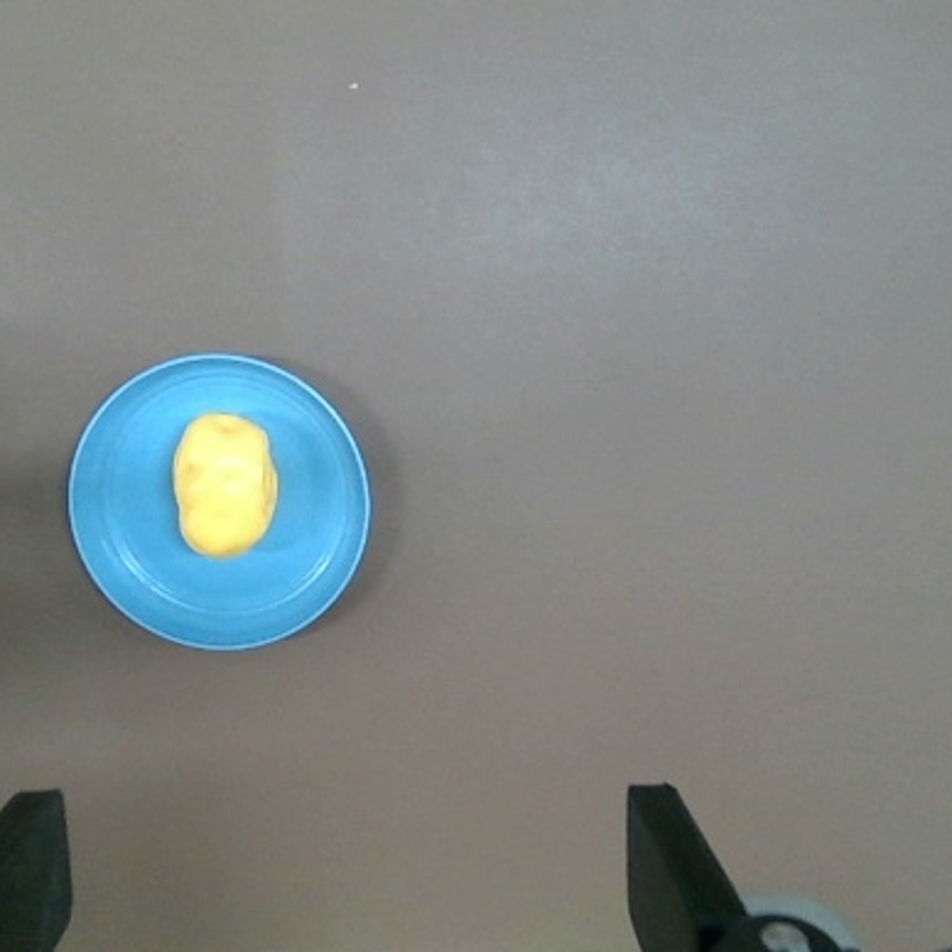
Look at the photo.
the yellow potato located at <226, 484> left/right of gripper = left
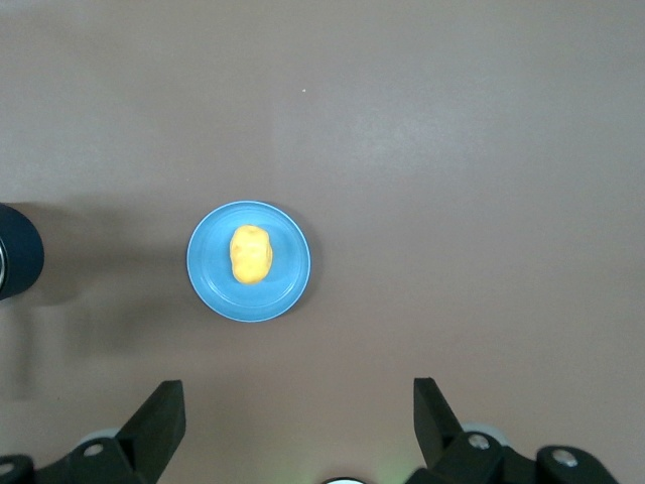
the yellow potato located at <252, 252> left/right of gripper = left
